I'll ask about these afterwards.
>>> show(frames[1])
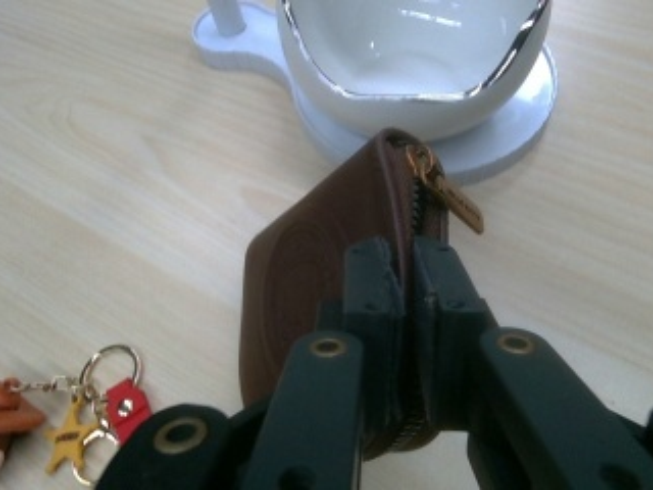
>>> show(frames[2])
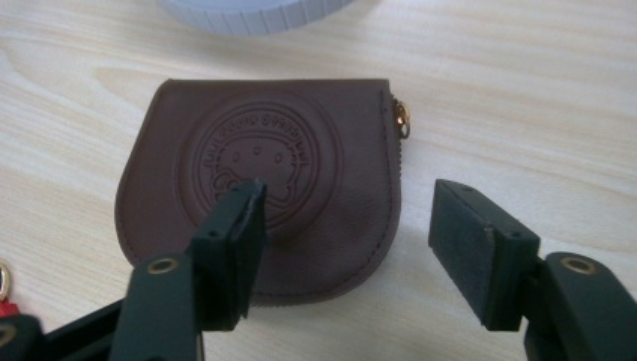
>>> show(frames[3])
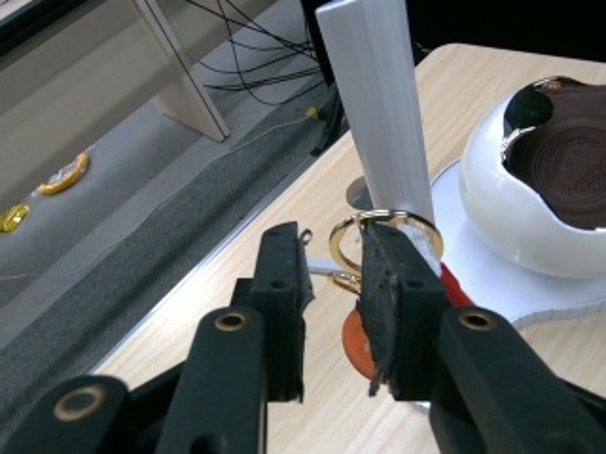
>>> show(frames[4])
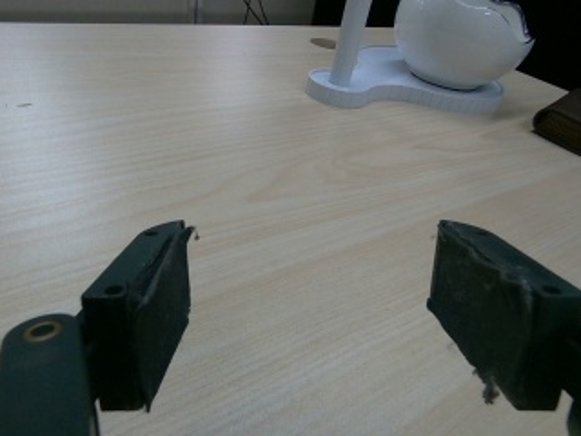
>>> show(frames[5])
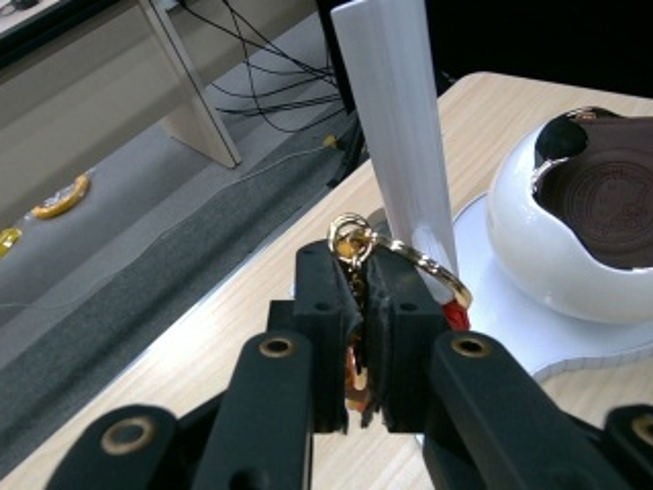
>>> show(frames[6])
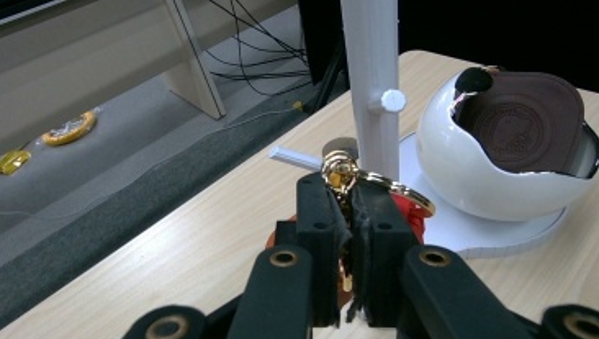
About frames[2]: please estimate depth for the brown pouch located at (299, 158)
Its depth is about 4.6 in.
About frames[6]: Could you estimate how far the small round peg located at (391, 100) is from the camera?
It's about 5.4 in away.
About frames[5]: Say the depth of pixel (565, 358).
It's roughly 10.8 in from the lens.
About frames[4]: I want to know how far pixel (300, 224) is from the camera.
I'd estimate 8.4 in.
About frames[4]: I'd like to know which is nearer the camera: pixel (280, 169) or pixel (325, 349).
Pixel (325, 349) is closer.
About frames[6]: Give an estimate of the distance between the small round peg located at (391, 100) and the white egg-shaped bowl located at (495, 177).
5.6 in
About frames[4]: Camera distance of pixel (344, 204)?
I'd say 9.2 in.
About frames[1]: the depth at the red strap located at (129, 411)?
Maybe 8.3 in.
